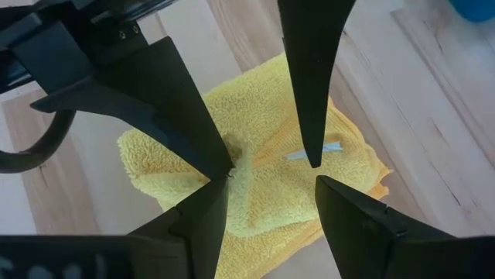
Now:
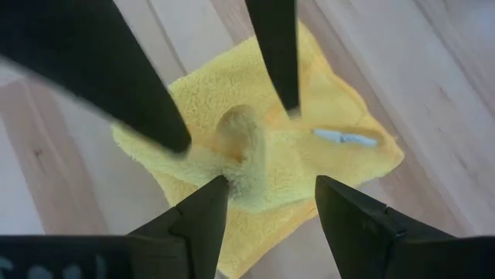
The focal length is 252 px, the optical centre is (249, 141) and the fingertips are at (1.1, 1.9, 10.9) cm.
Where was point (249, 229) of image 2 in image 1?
[245, 253]
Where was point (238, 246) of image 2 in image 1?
[234, 270]
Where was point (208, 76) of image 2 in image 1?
[214, 101]
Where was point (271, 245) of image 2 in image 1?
[266, 270]
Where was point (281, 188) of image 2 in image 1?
[269, 213]
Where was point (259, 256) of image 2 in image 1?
out of view
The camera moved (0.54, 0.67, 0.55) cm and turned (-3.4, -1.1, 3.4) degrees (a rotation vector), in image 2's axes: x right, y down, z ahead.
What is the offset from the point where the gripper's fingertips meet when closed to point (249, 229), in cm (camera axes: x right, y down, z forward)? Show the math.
In image 1: (245, 253)
Lens distortion: small
Corrected for the turn = (245, 253) rotated by (3.4, 1.1, -3.4) degrees = (256, 235)
Shift in x = 256 − 249 = 7 px, too small to triangulate
Depth ≈ 17.0 cm
Right of the camera = (x − centre x) × depth / focal length = (249 − 249) × 17.0 / 252 = 0.0 cm
Down from the camera = (y − centre y) × depth / focal length = (229 − 141) × 17.0 / 252 = 5.9 cm
From the fingertips = (right, down, depth) − fingertips = (0.0, 5.9, 17.0) − (1.1, 1.9, 10.9) = (-1.1, 4.0, 6.1) cm
Would closing now pinch that exact spot? no
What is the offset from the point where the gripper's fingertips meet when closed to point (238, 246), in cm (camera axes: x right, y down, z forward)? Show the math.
In image 1: (234, 270)
Lens distortion: small
Corrected for the turn = (234, 270) rotated by (3.4, 1.1, -3.4) degrees = (246, 252)
Shift in x = 246 − 238 = 8 px, too small to triangulate
Depth ≈ 16.8 cm
Right of the camera = (x − centre x) × depth / focal length = (238 − 249) × 16.8 / 252 = -0.7 cm
Down from the camera = (y − centre y) × depth / focal length = (246 − 141) × 16.8 / 252 = 7.0 cm
From the fingertips = (right, down, depth) − fingertips = (-0.7, 7.0, 16.8) − (1.1, 1.9, 10.9) = (-1.8, 5.1, 5.9) cm
Would closing now pinch that exact spot? no
